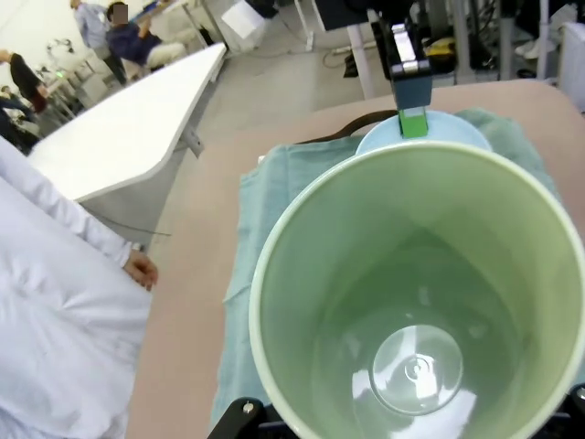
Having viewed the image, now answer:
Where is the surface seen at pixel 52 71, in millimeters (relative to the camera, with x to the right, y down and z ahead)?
(-3646, -2325, 3696)

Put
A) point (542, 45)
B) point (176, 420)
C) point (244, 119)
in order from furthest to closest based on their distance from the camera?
point (244, 119) → point (542, 45) → point (176, 420)

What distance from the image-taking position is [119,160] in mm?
684

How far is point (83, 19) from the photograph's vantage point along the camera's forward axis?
10.328 ft

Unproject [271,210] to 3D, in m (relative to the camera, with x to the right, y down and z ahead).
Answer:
(-0.023, -0.015, 0.362)

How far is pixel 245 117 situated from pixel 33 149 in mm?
1557

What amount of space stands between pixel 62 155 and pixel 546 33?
251.7 cm

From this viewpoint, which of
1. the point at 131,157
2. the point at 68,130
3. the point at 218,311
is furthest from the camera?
the point at 68,130

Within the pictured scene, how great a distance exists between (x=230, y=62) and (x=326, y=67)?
4.261ft

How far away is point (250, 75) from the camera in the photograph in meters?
2.870

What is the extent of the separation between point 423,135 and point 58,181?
0.962m

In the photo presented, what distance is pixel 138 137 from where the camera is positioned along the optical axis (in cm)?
71.7

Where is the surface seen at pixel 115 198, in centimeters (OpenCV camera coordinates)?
(-128.2, -19.3, 216.6)

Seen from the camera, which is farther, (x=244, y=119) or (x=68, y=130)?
(x=244, y=119)

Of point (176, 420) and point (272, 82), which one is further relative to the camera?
point (272, 82)

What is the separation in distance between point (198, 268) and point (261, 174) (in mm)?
136

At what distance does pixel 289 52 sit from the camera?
2.948 metres

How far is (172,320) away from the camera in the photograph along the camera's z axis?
322mm

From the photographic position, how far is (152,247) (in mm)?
1799

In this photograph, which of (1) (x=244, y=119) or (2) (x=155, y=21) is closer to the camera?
(1) (x=244, y=119)

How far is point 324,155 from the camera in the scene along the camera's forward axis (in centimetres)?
38.6

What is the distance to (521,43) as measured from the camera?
6.297 feet

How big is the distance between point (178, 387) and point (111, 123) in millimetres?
873
